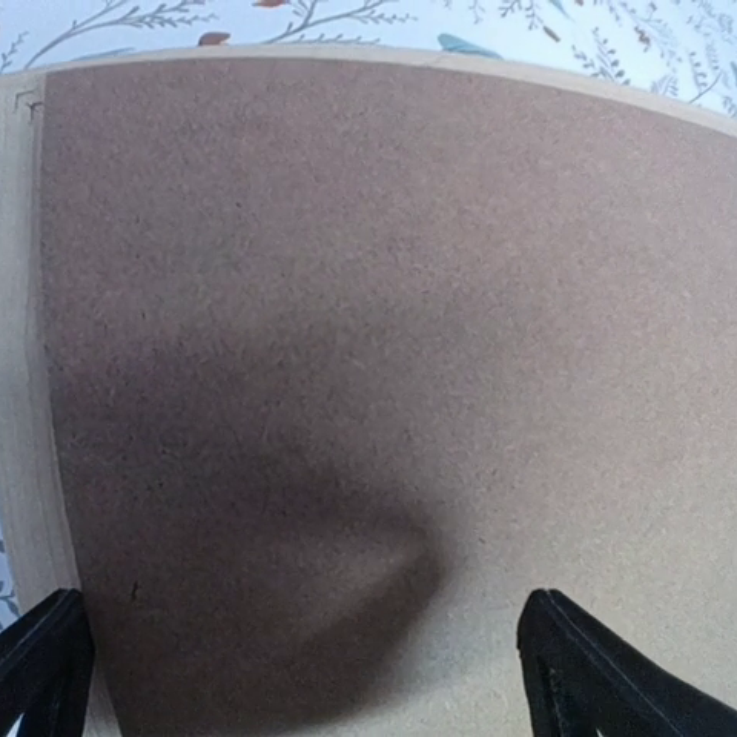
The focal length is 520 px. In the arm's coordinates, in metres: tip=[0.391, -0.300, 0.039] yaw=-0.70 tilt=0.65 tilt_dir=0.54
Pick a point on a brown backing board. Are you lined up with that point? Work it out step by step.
Brown backing board: at (418, 344)
Going straight down, the gripper lands at: (277, 586)
Gap right in the image ≈ 0.037 m
Gap up in the image ≈ 0.063 m
Image right, in the arm's axes = (cos(yaw), sin(yaw)) = (cos(-0.70), sin(-0.70)) = (0.765, -0.644)
Image up, in the arm's axes = (-sin(yaw), cos(yaw)) = (0.644, 0.765)
Move = gap right * image right + gap up * image up = 0.037 * (0.765, -0.644) + 0.063 * (0.644, 0.765) = (0.069, 0.024) m
Goal = tip + move = (0.391, -0.300) + (0.069, 0.024) = (0.460, -0.276) m
Length of the move = sqrt(0.069^2 + 0.024^2) = 0.073 m
Lined up (within 0.02 m)? 0.073 >= 0.02, so no
